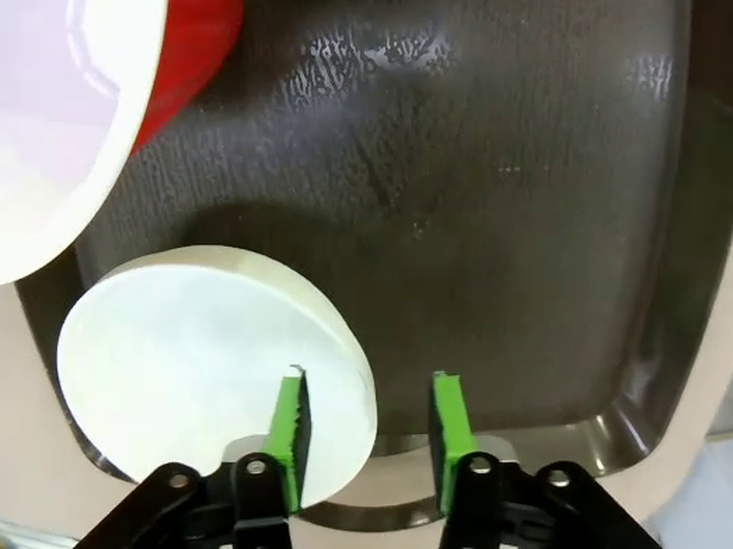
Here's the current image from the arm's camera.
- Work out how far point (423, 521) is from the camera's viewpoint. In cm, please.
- Roughly 21.9 cm.
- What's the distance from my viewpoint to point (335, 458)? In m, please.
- Roughly 0.160 m.
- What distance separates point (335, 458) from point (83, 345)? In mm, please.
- Roughly 91 mm.
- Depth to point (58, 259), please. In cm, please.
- Roughly 18.2 cm.
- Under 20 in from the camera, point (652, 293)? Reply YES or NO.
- YES.
